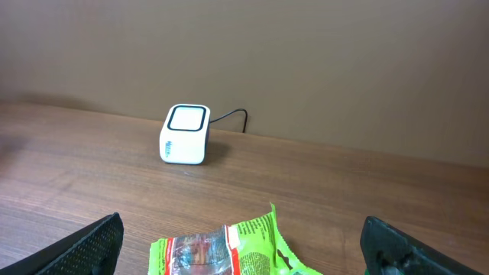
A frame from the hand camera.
<question>In this image, is the packet less than 100 millimetres from the tips of the fingers?
A) No
B) Yes</question>
<answer>A)</answer>
<question>In this image, is the white rounded-square barcode scanner less than 190 millimetres from the tips of the fingers?
A) No
B) Yes</question>
<answer>A)</answer>
